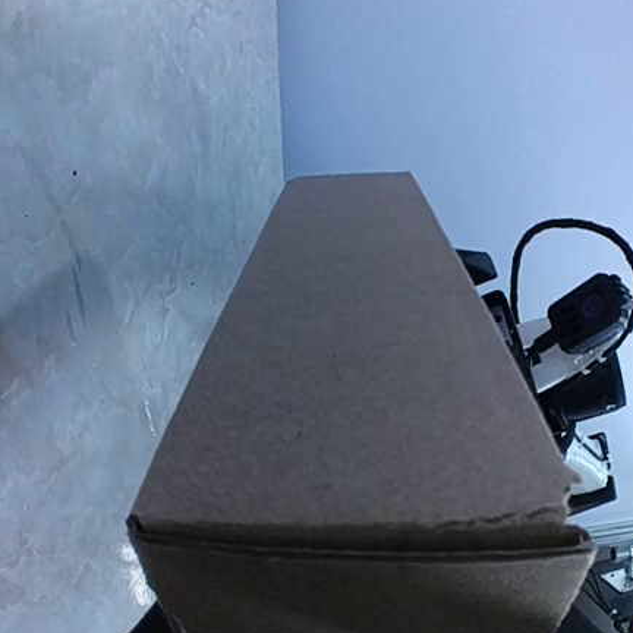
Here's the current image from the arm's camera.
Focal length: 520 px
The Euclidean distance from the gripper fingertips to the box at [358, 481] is 47 mm.
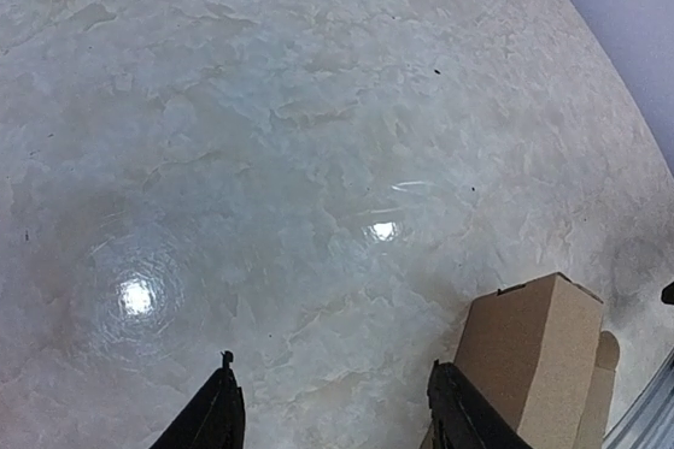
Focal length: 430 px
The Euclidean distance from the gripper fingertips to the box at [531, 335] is 179 mm.
